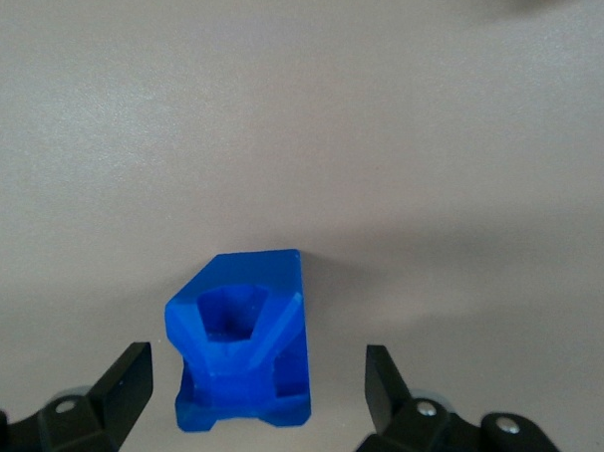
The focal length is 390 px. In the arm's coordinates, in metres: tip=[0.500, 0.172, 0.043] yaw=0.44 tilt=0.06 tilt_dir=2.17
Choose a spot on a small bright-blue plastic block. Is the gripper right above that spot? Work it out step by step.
Small bright-blue plastic block: pixel (242, 340)
Going straight down, the gripper lands at: (265, 345)
Error right in the picture ≈ -0.004 m
Error up in the picture ≈ 0.016 m
Picture right, in the arm's axes = (cos(yaw), sin(yaw)) = (cos(0.44), sin(0.44)) = (0.905, 0.426)
Picture up, in the arm's axes = (-sin(yaw), cos(yaw)) = (-0.426, 0.905)
Move = error right × picture right + error up × picture up = -0.004 × (0.905, 0.426) + 0.016 × (-0.426, 0.905) = (-0.010, 0.013) m
Goal = tip + move = (0.500, 0.172) + (-0.010, 0.013) = (0.490, 0.185) m
Distance to move = √((-0.010)² + 0.013²) = 0.016 m
Lined up (within 0.02 m)? 0.016 < 0.02, so yes
